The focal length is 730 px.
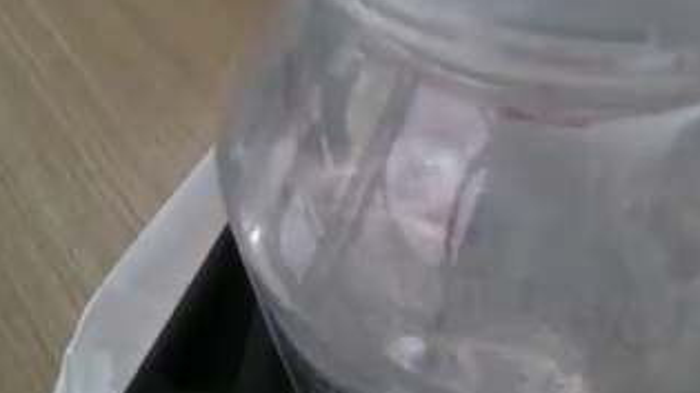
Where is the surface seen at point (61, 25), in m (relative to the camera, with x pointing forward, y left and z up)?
(0.362, 0.137, 0.082)

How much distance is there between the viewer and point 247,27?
337mm

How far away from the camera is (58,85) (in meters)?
0.338

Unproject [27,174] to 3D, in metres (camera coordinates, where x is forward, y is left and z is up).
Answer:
(0.312, 0.131, 0.009)

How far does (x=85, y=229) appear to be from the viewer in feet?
0.950

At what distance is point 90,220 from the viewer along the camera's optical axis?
291 millimetres

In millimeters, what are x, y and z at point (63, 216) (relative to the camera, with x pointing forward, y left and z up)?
(295, 111, -8)

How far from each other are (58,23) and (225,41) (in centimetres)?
8.9

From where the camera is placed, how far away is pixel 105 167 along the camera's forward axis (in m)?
0.305

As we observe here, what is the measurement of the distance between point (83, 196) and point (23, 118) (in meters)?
0.058

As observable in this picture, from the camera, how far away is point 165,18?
351 millimetres

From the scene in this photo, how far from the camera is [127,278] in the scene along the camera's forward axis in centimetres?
18.0

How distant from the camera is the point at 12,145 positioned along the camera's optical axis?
32.3 centimetres

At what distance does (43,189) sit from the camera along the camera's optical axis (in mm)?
305
